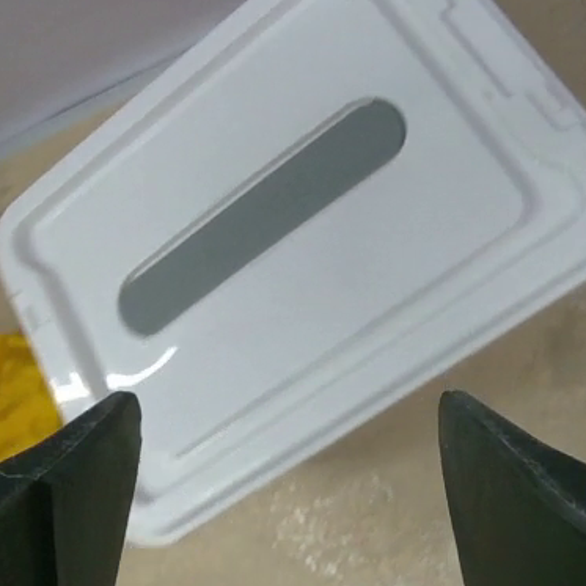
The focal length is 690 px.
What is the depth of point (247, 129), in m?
0.335
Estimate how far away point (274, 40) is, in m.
0.335
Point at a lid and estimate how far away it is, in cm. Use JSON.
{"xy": [354, 189], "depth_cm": 31.1}
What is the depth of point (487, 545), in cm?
11.1
